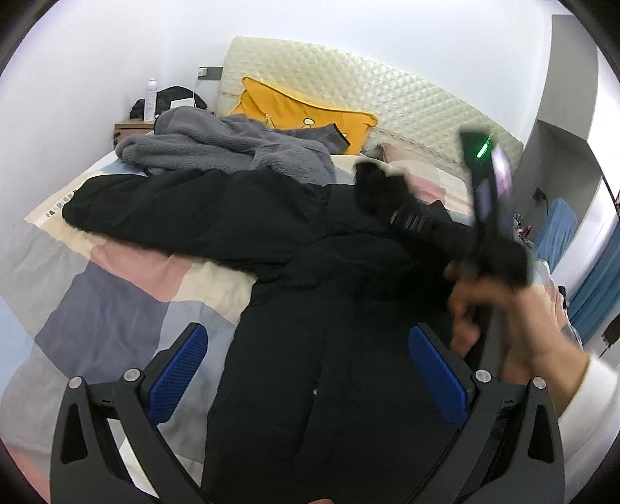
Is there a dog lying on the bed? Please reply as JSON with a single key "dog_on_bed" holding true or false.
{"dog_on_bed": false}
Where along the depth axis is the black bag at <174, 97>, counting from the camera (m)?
About 0.965 m from the camera.
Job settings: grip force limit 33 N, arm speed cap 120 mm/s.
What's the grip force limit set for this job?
33 N
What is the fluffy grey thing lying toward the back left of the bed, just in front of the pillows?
It looks like a crumpled, fluffy grey blanket or garment.
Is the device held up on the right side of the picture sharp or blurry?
It is blurry, while much of the room behind it looks sharper.
